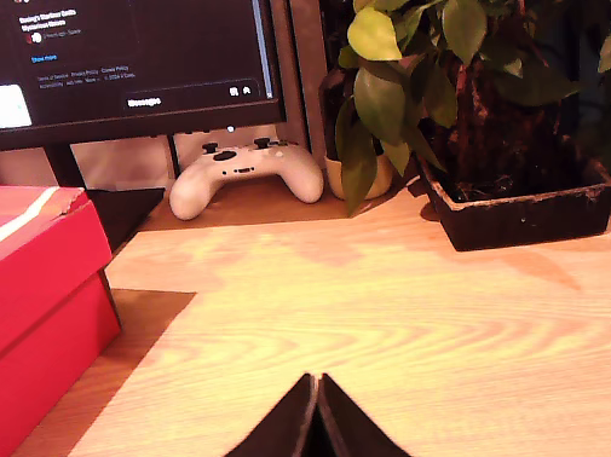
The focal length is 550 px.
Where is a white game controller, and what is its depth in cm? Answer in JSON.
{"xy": [266, 158], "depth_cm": 56.2}
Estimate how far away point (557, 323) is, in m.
0.35
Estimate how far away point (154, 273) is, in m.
0.48
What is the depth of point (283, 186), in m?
0.61
